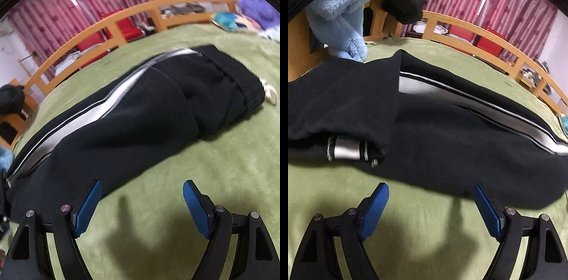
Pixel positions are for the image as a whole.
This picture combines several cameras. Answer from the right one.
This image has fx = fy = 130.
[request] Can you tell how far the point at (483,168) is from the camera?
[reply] 15.0 centimeters
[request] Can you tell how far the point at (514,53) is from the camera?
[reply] 62.1 centimeters
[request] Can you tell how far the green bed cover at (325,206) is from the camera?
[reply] 8.6 centimeters
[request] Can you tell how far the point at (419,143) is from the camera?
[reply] 15.0 centimeters
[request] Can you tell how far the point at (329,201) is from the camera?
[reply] 9.1 centimeters
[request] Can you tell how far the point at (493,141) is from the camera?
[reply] 17.8 centimeters
